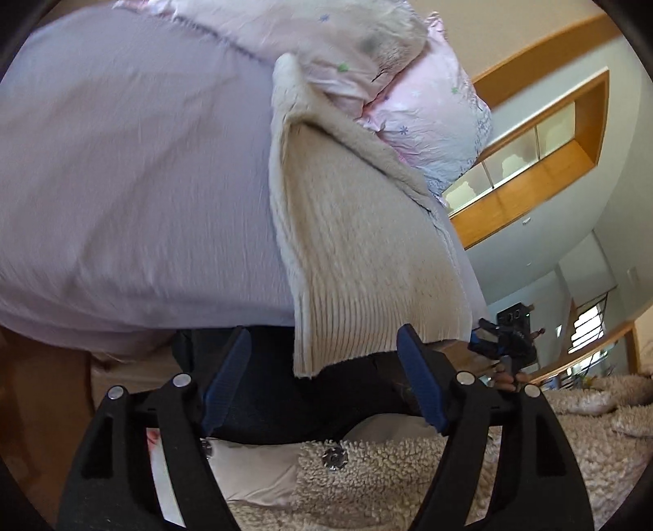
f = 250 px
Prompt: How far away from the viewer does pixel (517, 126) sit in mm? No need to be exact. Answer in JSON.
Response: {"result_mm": 726}

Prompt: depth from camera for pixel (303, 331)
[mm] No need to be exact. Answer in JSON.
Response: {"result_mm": 149}

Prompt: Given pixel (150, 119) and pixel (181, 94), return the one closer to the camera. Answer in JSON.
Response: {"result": "pixel (150, 119)"}

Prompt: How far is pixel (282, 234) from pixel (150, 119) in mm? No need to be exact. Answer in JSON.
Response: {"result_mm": 134}

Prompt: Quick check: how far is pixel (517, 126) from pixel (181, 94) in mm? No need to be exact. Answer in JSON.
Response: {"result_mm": 1223}

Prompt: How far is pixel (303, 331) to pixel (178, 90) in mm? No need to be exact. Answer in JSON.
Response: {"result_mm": 231}

